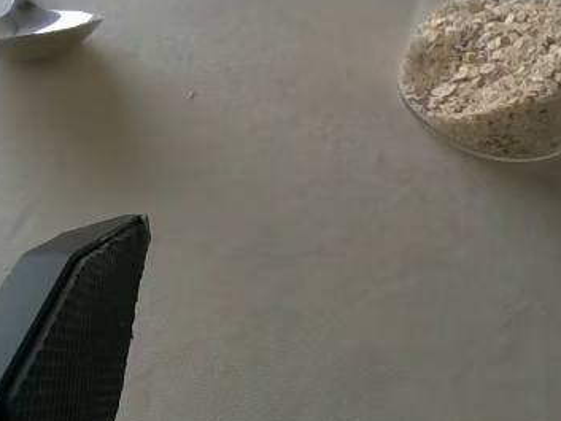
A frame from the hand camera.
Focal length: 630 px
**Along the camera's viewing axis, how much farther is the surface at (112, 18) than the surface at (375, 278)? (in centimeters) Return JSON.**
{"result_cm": 4.5}

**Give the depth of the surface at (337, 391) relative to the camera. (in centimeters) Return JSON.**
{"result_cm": 13.9}

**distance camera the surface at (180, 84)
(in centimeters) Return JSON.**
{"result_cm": 19.0}

